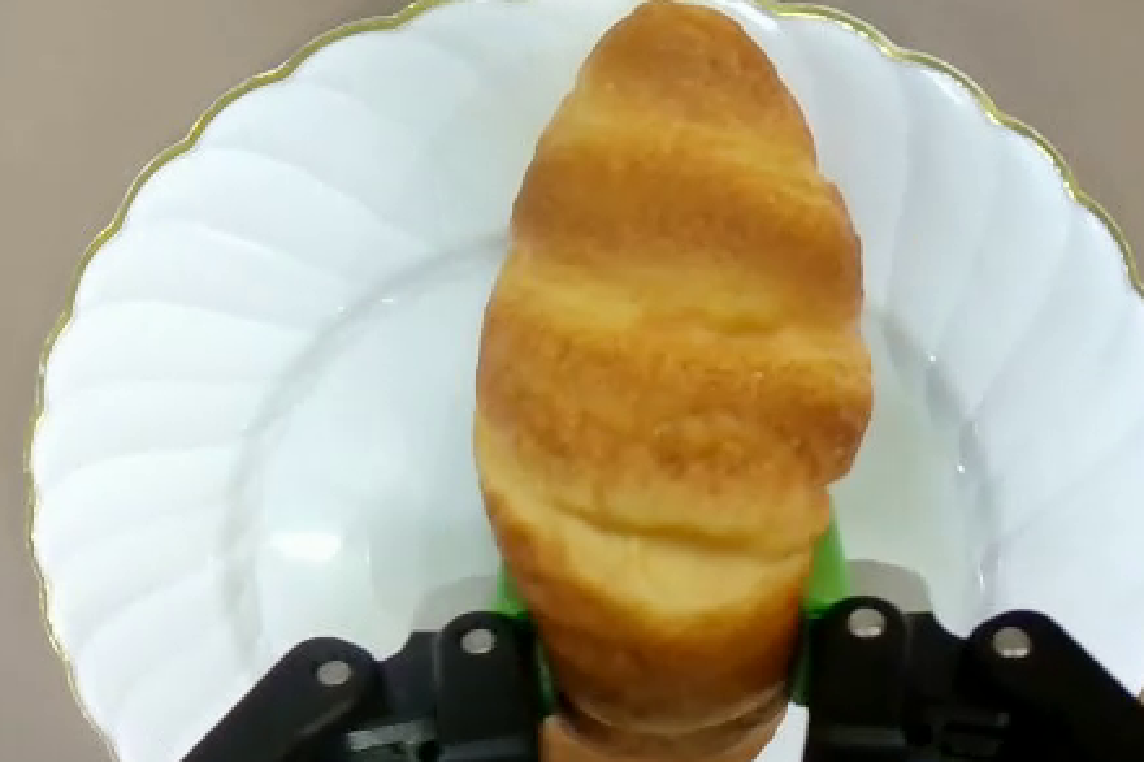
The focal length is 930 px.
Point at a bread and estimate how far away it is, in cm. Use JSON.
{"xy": [677, 362], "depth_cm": 10.4}
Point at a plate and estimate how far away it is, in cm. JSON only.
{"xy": [248, 459], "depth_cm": 15.4}
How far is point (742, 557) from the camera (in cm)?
10.4
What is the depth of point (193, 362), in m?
0.148
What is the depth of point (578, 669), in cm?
10.9
